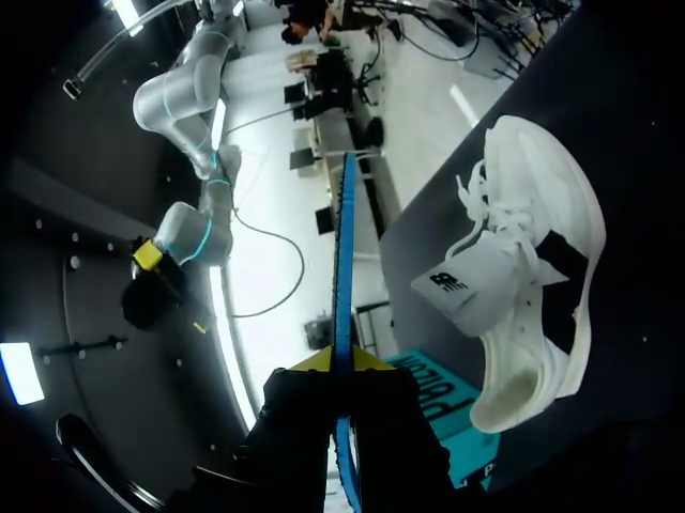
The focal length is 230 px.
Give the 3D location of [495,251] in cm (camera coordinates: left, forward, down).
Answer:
(-10.7, 13.3, -0.7)

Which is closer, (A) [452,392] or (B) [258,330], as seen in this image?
(A) [452,392]

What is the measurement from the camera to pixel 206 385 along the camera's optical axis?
8.281ft

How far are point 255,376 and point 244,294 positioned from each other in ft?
4.11

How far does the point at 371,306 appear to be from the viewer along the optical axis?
301.8 centimetres

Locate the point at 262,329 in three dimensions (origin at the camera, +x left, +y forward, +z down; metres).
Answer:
(1.130, 2.942, 0.949)

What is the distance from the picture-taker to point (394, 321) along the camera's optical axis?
81.3 centimetres

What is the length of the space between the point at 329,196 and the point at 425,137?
1604 millimetres

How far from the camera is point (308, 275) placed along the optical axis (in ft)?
9.99

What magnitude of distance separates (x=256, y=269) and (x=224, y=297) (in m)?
0.66

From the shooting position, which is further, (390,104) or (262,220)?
(262,220)

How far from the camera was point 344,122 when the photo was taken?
348.5 cm

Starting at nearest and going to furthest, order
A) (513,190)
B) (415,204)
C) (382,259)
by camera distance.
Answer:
(513,190), (415,204), (382,259)

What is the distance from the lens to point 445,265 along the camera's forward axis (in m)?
0.14

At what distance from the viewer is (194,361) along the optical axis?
2519 mm

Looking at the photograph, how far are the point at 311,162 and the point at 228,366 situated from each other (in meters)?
2.93

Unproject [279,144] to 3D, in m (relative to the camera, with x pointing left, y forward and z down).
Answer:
(1.051, 3.293, -1.955)

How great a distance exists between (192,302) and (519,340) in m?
0.35

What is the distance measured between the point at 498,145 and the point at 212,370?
3.57 m

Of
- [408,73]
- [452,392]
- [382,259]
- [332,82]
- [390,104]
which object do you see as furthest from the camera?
[332,82]

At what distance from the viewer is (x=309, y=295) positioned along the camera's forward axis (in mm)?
3012

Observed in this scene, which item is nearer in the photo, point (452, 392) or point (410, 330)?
point (452, 392)

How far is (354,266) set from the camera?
309.1cm
